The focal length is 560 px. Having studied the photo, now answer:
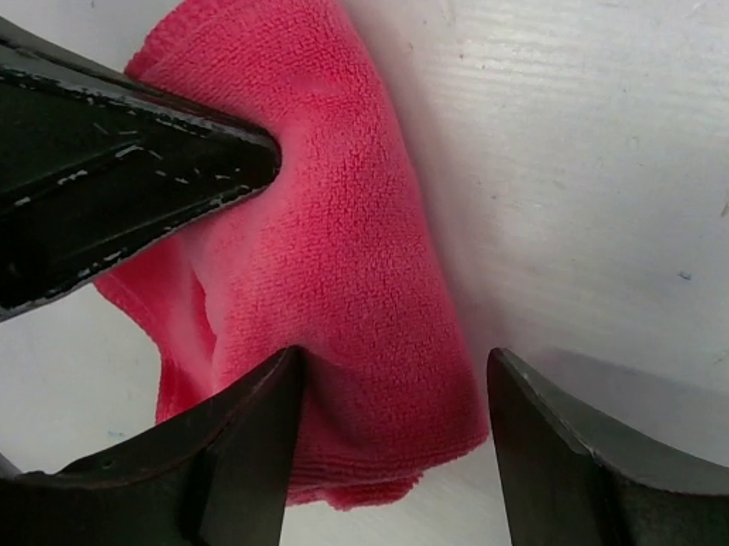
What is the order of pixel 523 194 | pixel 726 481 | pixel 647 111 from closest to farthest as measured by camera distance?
pixel 726 481 < pixel 647 111 < pixel 523 194

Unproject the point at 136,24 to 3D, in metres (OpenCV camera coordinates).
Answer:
(-0.092, -0.101, 0.235)

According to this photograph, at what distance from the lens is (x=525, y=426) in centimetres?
10.4

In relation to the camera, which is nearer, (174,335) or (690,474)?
(690,474)

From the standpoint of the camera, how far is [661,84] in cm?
13.1

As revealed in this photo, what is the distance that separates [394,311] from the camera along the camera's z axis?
139mm

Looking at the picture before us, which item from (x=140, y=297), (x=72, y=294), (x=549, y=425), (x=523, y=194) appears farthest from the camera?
(x=72, y=294)

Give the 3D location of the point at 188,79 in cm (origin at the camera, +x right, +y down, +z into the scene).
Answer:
(-4.8, -5.2, 15.6)

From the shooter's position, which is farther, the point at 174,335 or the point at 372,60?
the point at 174,335

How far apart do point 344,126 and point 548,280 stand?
0.070m

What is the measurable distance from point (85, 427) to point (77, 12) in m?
0.211

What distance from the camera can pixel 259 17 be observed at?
0.493ft

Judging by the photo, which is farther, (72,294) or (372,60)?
(72,294)

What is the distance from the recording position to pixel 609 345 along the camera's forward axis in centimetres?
14.8

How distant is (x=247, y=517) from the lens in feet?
0.318

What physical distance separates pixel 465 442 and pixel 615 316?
5.4cm

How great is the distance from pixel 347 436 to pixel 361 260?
0.048m

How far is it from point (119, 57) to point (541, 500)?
0.789 ft

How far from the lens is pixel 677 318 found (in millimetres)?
137

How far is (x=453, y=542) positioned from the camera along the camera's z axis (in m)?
0.187

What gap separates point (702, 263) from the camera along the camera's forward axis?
132 mm

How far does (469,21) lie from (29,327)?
0.300 metres

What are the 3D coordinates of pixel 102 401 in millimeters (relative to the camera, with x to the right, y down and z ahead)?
(-138, 68, 298)
